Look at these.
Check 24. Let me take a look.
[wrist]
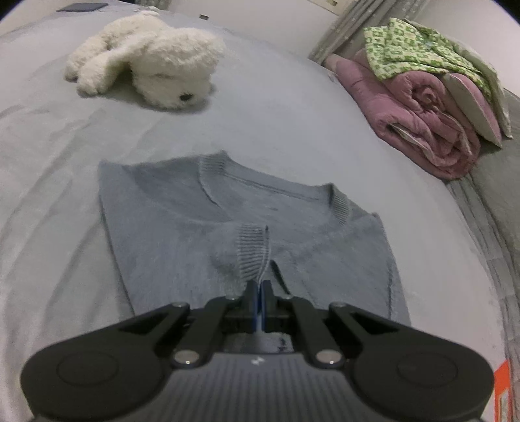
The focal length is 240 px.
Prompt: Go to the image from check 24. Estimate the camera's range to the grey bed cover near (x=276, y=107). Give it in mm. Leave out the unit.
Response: 425

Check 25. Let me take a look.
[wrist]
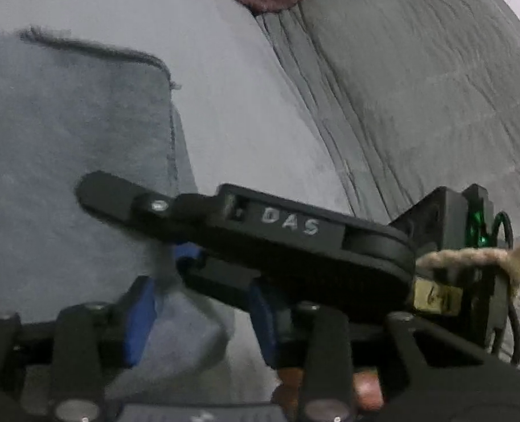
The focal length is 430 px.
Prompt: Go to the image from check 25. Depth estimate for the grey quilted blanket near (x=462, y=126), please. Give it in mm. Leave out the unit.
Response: 880

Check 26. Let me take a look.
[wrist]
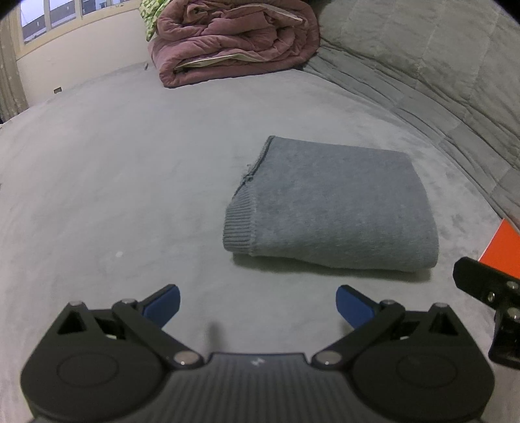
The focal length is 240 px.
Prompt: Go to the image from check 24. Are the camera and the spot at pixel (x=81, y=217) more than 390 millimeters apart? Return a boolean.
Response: False

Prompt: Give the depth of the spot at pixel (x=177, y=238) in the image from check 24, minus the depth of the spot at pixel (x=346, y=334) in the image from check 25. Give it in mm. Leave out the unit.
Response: 74

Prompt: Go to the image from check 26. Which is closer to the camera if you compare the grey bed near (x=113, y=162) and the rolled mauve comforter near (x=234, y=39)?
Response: grey bed

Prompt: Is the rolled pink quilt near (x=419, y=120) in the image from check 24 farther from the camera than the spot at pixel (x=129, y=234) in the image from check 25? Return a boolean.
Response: True

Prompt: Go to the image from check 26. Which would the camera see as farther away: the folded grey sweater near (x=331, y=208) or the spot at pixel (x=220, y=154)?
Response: spot at pixel (x=220, y=154)

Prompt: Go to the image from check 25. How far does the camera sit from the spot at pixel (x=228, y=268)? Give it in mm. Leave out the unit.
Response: 225

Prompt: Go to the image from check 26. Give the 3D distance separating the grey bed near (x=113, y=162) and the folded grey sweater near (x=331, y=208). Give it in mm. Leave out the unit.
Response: 321

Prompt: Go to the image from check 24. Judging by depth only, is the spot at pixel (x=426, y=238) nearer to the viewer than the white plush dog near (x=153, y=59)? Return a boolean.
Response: False

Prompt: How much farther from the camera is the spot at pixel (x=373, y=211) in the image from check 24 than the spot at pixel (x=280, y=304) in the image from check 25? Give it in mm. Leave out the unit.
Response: 233

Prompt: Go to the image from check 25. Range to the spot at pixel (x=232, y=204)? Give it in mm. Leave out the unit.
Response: 156

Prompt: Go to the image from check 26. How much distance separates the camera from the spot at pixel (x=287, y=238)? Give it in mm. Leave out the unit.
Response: 191

